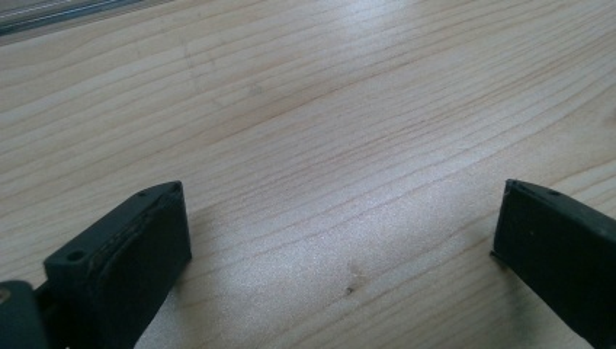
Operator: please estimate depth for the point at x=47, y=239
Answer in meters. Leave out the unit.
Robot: 0.101
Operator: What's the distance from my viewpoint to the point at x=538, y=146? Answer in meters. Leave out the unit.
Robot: 0.112
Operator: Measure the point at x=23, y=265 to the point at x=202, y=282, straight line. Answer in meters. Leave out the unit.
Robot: 0.057
